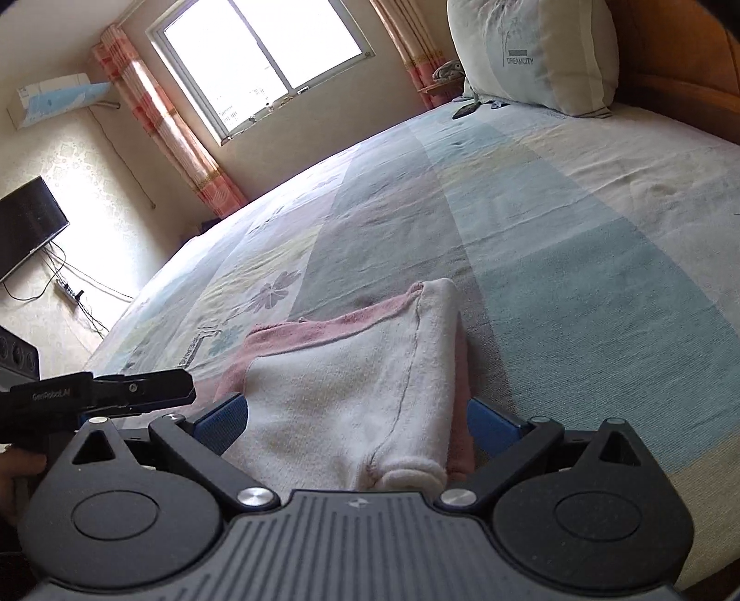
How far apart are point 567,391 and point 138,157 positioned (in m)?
3.23

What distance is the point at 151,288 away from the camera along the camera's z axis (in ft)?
4.53

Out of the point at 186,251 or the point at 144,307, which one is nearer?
the point at 144,307

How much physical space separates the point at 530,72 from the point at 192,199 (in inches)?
109.21

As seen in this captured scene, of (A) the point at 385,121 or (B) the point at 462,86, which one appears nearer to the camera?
(B) the point at 462,86

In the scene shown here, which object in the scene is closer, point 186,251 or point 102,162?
point 186,251

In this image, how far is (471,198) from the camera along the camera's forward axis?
0.45 m

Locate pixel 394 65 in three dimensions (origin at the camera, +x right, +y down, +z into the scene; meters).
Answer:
(0.246, -1.801, 1.969)

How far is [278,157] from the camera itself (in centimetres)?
245.8

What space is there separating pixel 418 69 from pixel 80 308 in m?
2.68

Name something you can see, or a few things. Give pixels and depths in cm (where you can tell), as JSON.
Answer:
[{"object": "wall air conditioner", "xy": [56, 97]}, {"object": "window", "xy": [259, 60]}, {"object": "dark TV", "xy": [28, 231]}, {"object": "rolled white cuff", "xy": [412, 476], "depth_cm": 12.7}]

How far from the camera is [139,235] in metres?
2.20

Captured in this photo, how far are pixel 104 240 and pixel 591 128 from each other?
264.4 centimetres

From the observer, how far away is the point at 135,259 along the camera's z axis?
211.4 centimetres

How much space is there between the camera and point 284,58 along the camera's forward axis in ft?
6.67

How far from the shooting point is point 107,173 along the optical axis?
1.98 meters

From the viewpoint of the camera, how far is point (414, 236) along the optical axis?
450 mm

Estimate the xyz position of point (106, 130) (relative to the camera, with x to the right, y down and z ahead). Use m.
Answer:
(-2.138, -1.579, 1.972)
